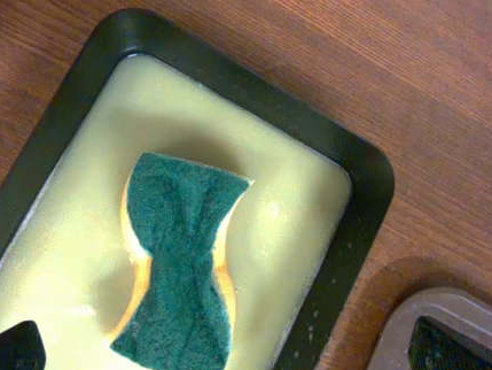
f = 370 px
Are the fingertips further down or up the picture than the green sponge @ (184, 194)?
Down.

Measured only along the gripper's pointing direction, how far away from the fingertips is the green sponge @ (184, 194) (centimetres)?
Approximately 11.6 cm.

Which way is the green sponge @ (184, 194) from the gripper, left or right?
Left.

